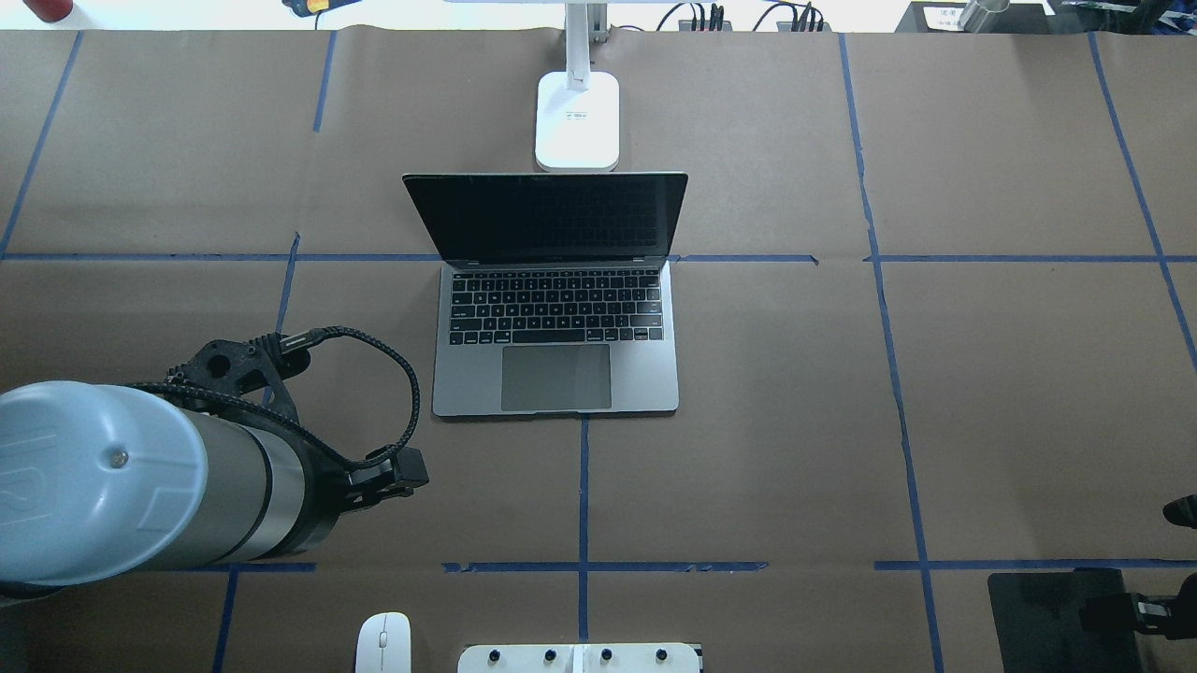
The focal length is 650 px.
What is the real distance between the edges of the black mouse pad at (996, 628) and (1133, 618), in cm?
13.9
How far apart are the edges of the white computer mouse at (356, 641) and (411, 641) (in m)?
0.06
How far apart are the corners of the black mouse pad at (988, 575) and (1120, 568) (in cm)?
13.8
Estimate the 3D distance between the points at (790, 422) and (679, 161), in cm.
40.6
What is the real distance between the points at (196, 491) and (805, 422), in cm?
69.2
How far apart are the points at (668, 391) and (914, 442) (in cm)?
31.2
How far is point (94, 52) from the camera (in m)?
1.02
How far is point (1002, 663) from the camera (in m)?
0.73
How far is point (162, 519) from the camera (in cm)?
26.0
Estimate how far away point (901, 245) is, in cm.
90.3
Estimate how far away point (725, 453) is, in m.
0.80
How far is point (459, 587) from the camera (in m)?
0.74
